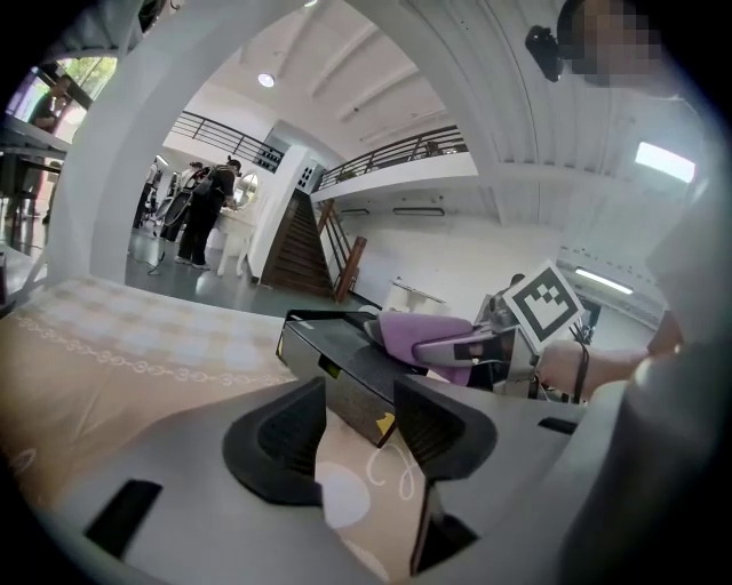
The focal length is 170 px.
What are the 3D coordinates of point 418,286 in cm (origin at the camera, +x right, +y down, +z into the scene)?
(105.5, -13.7, 315.2)

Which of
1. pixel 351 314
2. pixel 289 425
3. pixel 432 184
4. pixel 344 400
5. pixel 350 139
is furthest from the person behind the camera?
pixel 350 139

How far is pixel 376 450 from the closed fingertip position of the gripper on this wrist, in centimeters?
12.0

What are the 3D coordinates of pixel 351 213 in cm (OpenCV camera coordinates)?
(-28.2, -224.1, 453.5)

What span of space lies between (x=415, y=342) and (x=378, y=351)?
69 millimetres

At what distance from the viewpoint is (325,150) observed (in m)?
4.66

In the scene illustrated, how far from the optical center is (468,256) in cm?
261.2

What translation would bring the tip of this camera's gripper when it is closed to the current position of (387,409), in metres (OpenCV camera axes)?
(0.017, 0.062, 0.041)

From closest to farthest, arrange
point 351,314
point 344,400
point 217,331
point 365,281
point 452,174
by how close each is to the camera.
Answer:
1. point 344,400
2. point 217,331
3. point 351,314
4. point 452,174
5. point 365,281

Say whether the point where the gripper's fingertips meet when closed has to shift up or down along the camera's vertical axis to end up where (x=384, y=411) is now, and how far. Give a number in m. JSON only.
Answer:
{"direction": "down", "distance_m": 0.065}

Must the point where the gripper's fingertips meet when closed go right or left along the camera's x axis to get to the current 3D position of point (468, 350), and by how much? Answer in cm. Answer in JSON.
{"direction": "right", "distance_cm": 10.8}

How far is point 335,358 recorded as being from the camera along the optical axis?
0.20m

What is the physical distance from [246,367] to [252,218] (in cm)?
252.5

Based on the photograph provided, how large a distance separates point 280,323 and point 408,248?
133.82 inches

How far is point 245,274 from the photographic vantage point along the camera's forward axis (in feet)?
7.44

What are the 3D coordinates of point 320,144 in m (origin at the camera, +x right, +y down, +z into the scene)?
(-1.326, -4.843, 4.493)

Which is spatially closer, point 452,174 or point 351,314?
point 351,314

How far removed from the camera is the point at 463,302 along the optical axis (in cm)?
255.9

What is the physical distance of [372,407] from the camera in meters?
0.16

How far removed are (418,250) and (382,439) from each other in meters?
3.44

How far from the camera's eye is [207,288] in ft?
4.59

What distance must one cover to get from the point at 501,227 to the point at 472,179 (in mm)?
1104

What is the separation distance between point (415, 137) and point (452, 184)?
1605 mm

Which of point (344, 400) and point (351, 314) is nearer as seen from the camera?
point (344, 400)

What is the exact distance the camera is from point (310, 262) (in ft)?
10.70

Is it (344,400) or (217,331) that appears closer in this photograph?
(344,400)

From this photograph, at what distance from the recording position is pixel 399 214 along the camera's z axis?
11.391 ft
